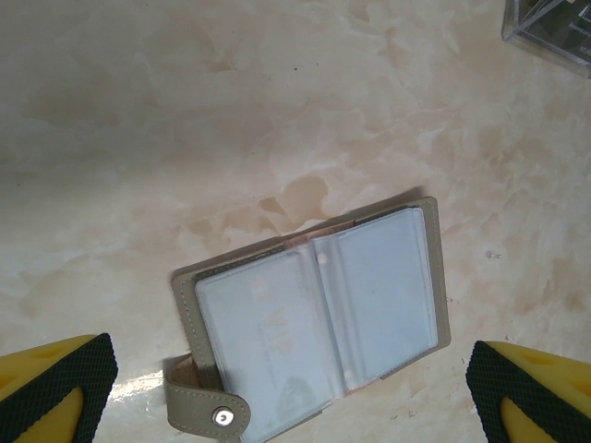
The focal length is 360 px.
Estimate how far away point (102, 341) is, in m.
0.09
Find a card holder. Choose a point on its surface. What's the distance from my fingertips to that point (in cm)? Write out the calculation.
Where the fingertips would meet: pixel (292, 357), depth: about 9.4 cm
Card holder: pixel (298, 318), depth: about 19.0 cm
Forward = object depth - fingertip depth = 19.0 - 9.4 = 9.6 cm
Right of the fingertips: about 0.4 cm
Down from the fingertips: about 1.5 cm
Straight-line distance = sqrt(forward^2 + right^2 + down^2) = sqrt(9.6^2 + 0.4^2 + 1.5^2) = 9.7 cm
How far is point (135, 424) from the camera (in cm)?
17.0
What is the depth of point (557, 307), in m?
0.30
